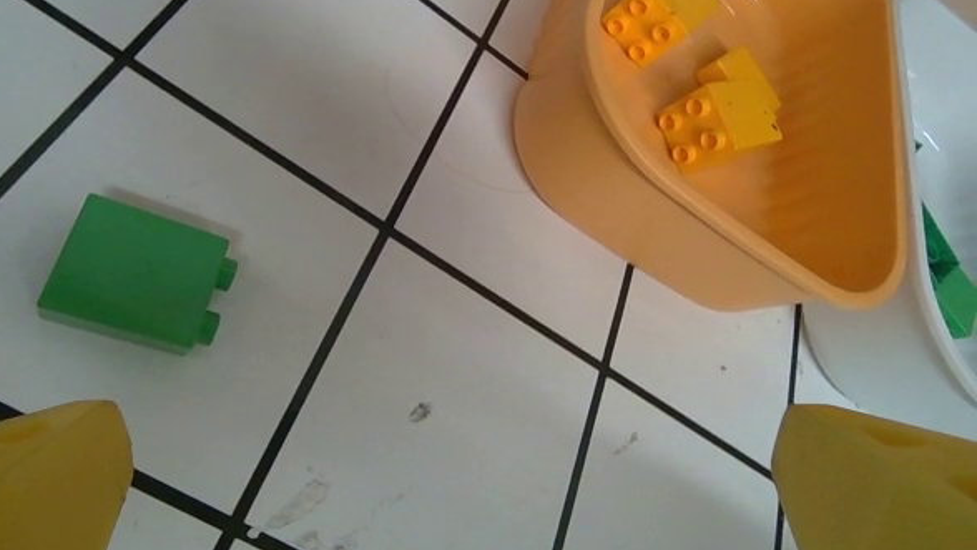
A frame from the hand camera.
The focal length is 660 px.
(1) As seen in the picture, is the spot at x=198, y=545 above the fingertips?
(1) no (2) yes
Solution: (1) no
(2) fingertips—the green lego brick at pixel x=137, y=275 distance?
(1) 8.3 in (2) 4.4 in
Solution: (2) 4.4 in
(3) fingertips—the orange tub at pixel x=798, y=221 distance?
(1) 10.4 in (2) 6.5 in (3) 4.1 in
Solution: (1) 10.4 in
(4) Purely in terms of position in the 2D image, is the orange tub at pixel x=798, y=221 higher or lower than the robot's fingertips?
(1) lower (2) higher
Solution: (2) higher
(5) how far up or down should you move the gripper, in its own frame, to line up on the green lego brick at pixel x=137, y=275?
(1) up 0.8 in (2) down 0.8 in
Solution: (2) down 0.8 in
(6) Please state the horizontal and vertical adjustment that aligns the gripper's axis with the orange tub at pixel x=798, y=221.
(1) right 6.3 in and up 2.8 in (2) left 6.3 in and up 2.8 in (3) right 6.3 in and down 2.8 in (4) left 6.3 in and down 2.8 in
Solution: (3) right 6.3 in and down 2.8 in
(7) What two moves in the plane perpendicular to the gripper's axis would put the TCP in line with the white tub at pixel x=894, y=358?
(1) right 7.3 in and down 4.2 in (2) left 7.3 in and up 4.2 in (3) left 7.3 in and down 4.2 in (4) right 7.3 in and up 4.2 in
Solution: (1) right 7.3 in and down 4.2 in
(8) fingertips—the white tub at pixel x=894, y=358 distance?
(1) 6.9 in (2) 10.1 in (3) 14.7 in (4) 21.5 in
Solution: (2) 10.1 in
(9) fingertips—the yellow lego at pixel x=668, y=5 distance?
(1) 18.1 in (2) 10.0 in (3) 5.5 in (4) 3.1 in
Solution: (2) 10.0 in
